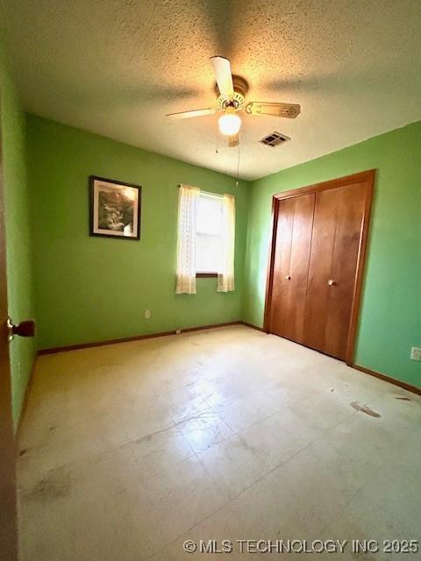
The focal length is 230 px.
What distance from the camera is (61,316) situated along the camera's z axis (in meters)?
2.53

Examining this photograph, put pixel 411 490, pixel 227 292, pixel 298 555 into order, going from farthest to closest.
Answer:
pixel 227 292 > pixel 411 490 > pixel 298 555

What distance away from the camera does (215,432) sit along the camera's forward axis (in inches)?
58.3

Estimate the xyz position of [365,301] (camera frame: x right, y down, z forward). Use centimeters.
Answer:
(167, 23, 244)

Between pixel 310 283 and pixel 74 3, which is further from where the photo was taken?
pixel 310 283

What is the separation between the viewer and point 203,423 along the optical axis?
1.55 m

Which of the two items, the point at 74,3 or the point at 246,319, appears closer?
the point at 74,3

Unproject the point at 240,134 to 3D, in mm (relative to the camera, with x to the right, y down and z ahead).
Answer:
(315, -1520, 2361)

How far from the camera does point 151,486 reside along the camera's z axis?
3.66 ft

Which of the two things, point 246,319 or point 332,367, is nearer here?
point 332,367

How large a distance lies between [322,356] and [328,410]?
44.6 inches

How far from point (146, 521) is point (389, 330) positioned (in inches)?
97.7

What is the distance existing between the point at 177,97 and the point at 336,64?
115cm

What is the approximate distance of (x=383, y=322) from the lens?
230cm

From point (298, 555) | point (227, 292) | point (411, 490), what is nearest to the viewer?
point (298, 555)

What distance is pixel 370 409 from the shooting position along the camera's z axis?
1793 millimetres

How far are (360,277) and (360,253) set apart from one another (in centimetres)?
26

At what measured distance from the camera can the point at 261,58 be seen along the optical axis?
1452 mm

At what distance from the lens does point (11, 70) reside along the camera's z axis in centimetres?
164

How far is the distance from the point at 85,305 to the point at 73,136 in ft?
6.06

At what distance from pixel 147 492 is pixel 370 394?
1.96 meters

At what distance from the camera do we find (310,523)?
0.99 m

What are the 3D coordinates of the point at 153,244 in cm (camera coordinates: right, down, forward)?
(-75, -47, 303)
